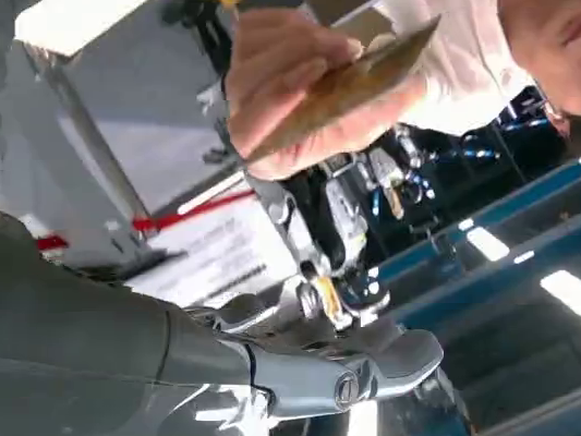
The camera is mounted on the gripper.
[request] How far from the camera would you say pixel 207,26 is? Round it. Spell it out.
[reply] two hundred thirty-two centimetres
[request] how far is pixel 34,220 from pixel 327,297 in real life
Round it. Spell it out.
[reply] one hundred thirty centimetres
[request] I need to know: is pixel 34,173 nearer the camera than pixel 279,189 is?
[reply] yep
[request] As seen in the photo, which lies farther from the camera: pixel 327,297 or pixel 89,195?
[reply] pixel 327,297
[request] From this vantage point, how far off is pixel 34,220? Round it. Spell it out.
[reply] one hundred thirty-nine centimetres
[request] distance from camera to pixel 104,233? Round it. Spell it out.
[reply] one hundred forty-one centimetres
[request] how far is it pixel 104,233 to pixel 34,173
Round it. Spell it out.
[reply] twenty-five centimetres
